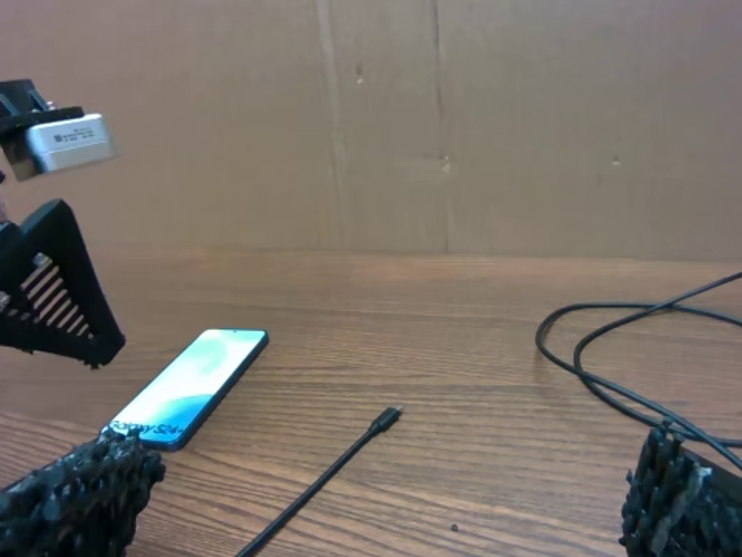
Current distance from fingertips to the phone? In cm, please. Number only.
36.8
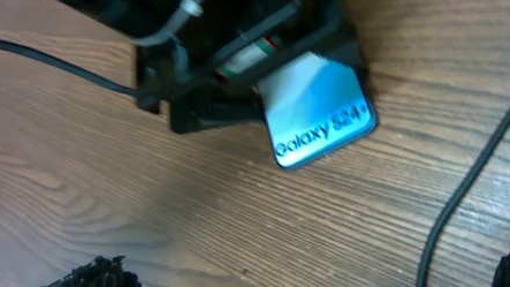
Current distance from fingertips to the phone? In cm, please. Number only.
16.1
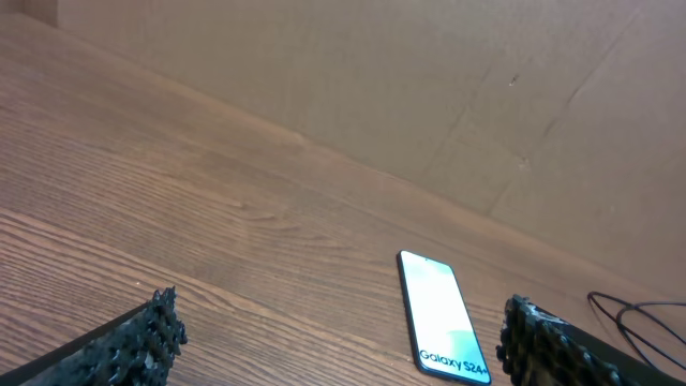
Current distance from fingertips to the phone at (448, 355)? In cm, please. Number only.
27.3
